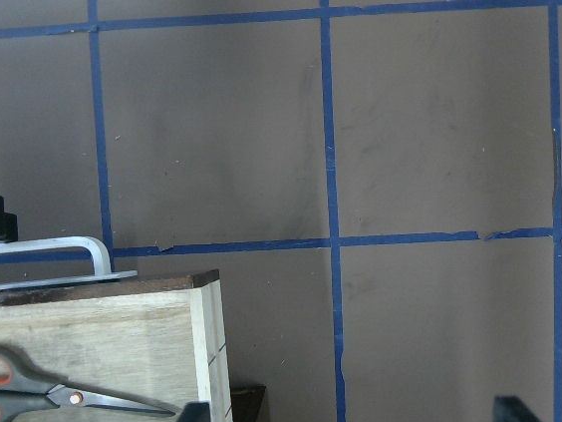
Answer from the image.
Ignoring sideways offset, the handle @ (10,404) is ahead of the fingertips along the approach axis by 20 cm.
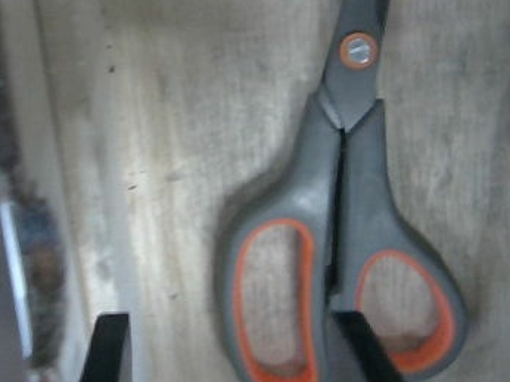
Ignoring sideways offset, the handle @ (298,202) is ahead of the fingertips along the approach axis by 5 cm.
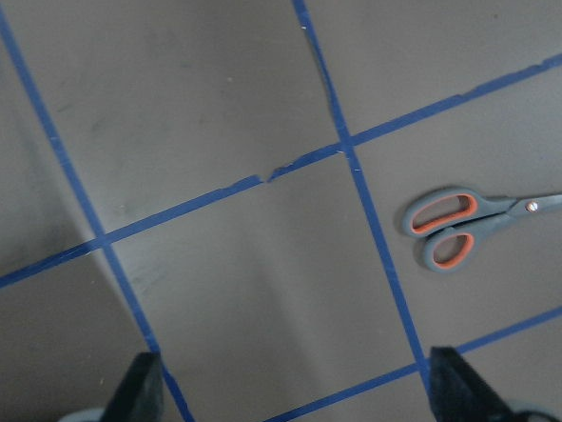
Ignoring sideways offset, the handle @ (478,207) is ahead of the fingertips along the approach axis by 26 cm.
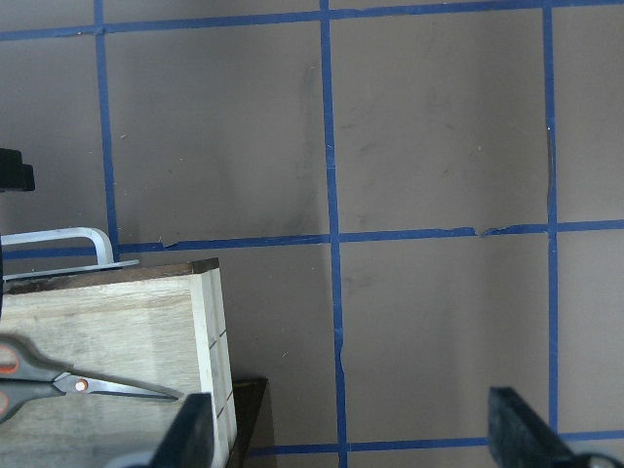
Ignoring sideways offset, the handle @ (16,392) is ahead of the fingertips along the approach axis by 20 cm.
